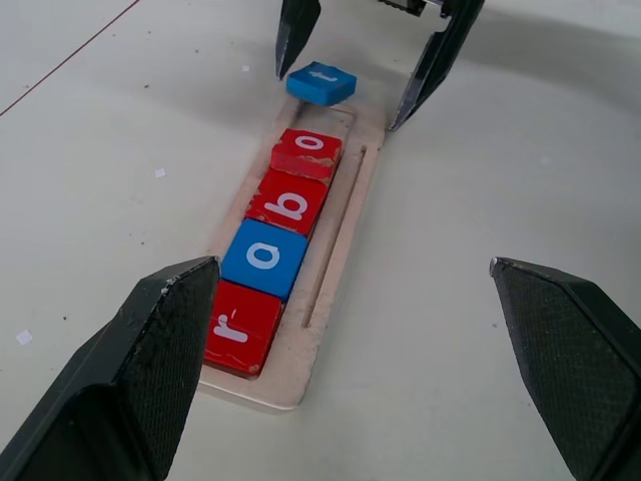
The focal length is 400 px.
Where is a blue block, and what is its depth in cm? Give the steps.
Location: (265, 255)
Edge pixels: (231, 245), (297, 269)
Apparent size = √((297 - 231)² + (269 - 245)²) = 70 px
Actual size ≈ 3.1 cm
Depth = focal length × actual size / apparent size = 400 × 3.1 / 70 = 17.7 cm
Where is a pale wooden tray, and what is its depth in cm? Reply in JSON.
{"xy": [276, 390], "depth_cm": 15.2}
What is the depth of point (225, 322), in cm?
15.8
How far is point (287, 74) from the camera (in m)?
0.246
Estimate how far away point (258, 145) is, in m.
0.221
